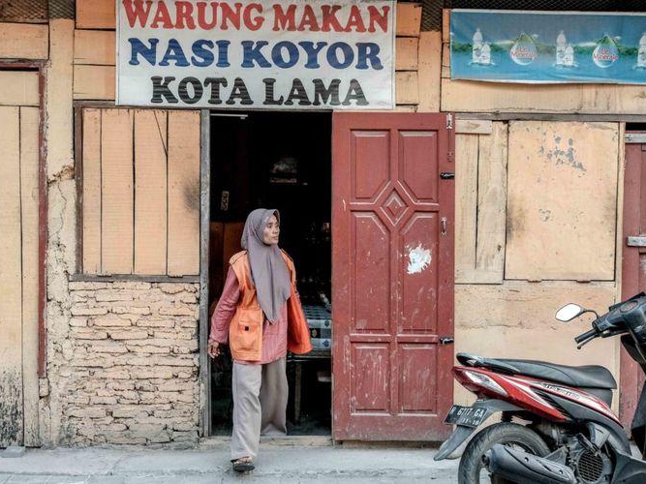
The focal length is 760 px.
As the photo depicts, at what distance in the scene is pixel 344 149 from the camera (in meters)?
5.51

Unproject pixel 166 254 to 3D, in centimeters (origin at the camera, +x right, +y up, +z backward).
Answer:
(-114, -9, -552)

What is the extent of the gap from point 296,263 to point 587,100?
11.7ft

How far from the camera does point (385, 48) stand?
5.55 m

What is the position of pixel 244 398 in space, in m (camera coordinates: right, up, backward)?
(-0.52, -1.03, -5.04)

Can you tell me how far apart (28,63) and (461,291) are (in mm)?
3545

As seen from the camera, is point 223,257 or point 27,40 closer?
point 27,40

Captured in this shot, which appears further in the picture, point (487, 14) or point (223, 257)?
point (223, 257)

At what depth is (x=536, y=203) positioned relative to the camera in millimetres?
5630

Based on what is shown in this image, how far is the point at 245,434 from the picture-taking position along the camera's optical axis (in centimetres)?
506

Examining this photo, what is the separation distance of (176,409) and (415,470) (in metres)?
1.77

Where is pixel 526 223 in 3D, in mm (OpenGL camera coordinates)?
(1503, 140, -5634)

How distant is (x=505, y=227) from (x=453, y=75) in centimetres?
119

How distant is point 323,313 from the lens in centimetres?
655

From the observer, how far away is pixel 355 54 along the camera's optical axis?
18.2 feet

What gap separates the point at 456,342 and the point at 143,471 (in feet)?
7.85

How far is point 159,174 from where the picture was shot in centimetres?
552

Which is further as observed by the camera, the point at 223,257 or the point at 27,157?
the point at 223,257

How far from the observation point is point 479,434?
4.05 metres

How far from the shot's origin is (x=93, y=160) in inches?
216

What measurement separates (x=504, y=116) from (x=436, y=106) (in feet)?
1.66
